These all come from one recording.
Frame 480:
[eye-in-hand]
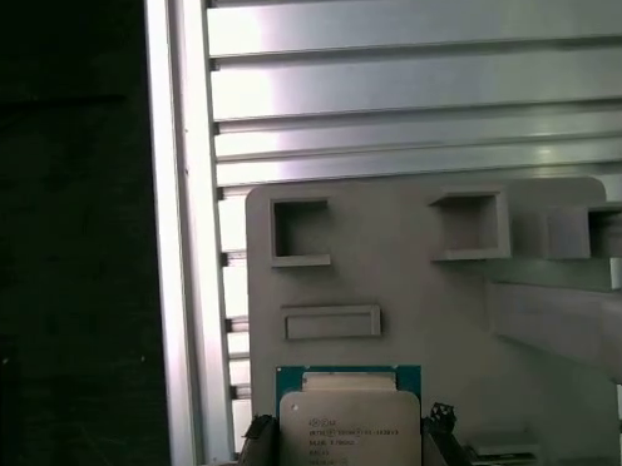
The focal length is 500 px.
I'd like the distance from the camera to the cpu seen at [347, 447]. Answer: Looking through the camera, the cpu seen at [347, 447] is about 0.146m away.
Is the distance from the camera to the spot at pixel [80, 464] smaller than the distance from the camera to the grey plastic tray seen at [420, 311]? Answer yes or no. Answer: no
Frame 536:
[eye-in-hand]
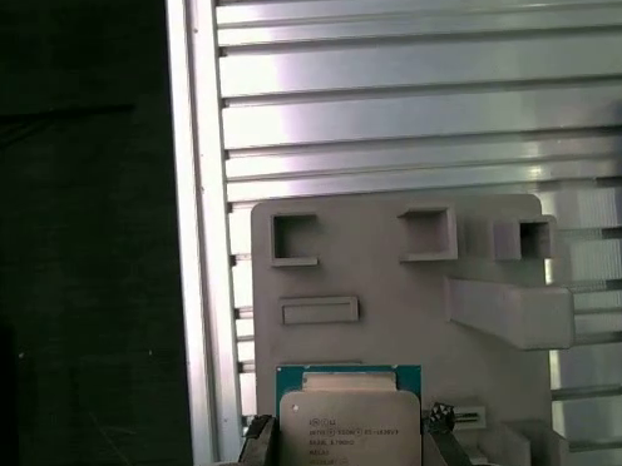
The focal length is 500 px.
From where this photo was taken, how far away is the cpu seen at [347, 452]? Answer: In camera coordinates, the cpu seen at [347, 452] has a depth of 0.147m.
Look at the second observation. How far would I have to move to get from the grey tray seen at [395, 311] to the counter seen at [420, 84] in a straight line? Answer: The grey tray seen at [395, 311] and the counter seen at [420, 84] sit about 0.174m from each other.
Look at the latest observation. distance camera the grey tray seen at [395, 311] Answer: Relative to the camera, the grey tray seen at [395, 311] sits at a depth of 0.365m.
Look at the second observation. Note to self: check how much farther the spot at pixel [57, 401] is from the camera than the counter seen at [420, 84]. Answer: The distance from the camera to the spot at pixel [57, 401] exceeds that to the counter seen at [420, 84] by 0.813m.
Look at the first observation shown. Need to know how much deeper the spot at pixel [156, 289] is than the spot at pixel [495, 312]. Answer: Subtracting the depth of the spot at pixel [495, 312] from that of the spot at pixel [156, 289] gives 0.853m.
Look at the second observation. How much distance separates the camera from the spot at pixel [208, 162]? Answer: From the look of it, the spot at pixel [208, 162] is 0.378m from the camera.
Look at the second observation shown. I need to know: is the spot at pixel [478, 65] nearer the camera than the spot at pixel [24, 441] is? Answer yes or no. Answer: yes
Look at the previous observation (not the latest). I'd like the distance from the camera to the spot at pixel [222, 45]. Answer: Measured from the camera, the spot at pixel [222, 45] is 0.308m away.
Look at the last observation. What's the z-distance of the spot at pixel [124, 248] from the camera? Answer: The spot at pixel [124, 248] sits 1.218m from the camera.
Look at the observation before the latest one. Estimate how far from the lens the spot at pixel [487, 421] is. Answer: The spot at pixel [487, 421] appears at a camera distance of 0.289m.
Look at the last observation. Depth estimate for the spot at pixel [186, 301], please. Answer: The depth at the spot at pixel [186, 301] is 0.371m.
